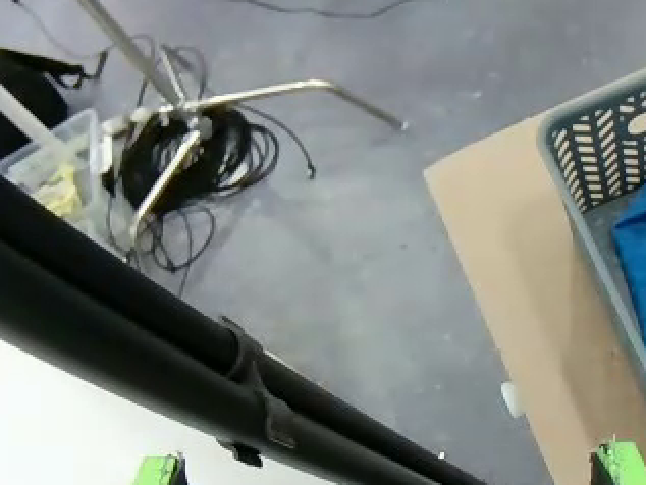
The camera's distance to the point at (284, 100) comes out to 6.4 ft.
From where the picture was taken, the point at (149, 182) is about 6.5 ft away.
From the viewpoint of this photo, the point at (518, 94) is 5.5 ft away.
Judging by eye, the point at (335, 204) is 5.7 ft from the camera.
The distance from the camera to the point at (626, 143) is 1.6 ft.
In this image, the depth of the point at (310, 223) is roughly 5.8 ft.
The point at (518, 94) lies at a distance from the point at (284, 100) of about 2.1 ft.
